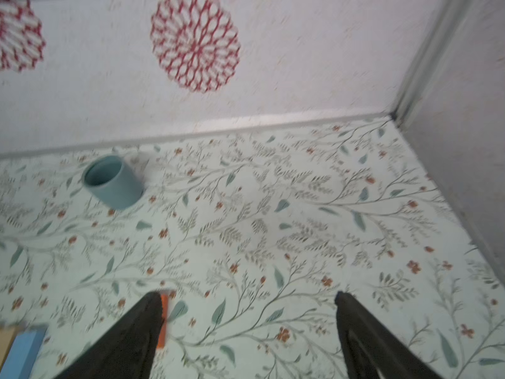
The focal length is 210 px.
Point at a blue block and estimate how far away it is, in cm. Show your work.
Location: (27, 344)
Edge pixels: (10, 349), (36, 358)
Size in pixels = sqrt((36 - 10)**2 + (358 - 349)**2) = 28 px
Actual size ~ 3.6 cm
Depth = focal length * actual size / size in pixels = 210 * 3.6 / 28 = 27.0 cm
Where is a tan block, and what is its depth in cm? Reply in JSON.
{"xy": [3, 337], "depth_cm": 29.5}
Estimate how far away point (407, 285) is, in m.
0.295
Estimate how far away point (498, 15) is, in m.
0.318
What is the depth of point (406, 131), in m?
0.517
